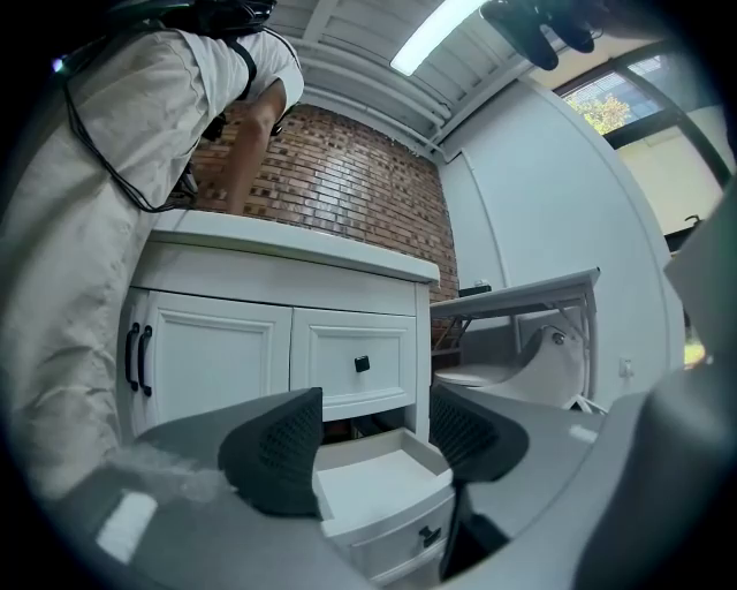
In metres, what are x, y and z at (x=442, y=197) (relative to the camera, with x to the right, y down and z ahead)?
(0.636, -0.875, 1.354)

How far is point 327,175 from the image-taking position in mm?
900

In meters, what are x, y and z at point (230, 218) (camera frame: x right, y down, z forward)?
(-0.247, -0.138, 0.244)

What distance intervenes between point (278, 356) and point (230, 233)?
230 mm

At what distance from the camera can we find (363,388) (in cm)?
33.6

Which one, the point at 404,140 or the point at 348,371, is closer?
the point at 348,371

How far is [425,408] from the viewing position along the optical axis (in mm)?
387

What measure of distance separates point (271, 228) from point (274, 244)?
1.29 inches

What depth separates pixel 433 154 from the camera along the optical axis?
1.49m

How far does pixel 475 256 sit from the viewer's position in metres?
1.10

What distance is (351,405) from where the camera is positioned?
0.31 meters

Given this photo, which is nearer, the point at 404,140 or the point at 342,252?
the point at 342,252

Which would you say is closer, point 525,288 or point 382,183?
point 525,288

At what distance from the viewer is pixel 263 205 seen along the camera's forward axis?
28.15 inches

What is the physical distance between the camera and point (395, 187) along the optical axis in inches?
44.09

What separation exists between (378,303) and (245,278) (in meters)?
0.27

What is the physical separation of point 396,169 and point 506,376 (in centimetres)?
146.7
